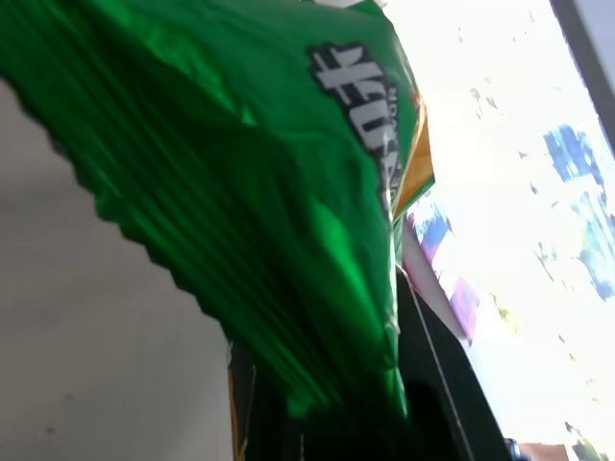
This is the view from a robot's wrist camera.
the spot at (254, 377) range from camera (inches): 3
the spot at (451, 344) depth from viewpoint (inches): 3
